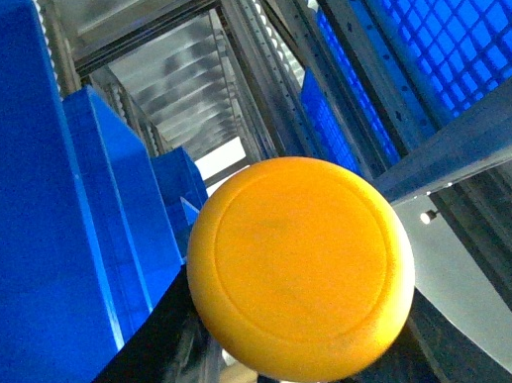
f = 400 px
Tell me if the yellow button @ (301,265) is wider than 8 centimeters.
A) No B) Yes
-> A
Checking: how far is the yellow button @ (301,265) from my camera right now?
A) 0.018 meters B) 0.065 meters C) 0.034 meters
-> B
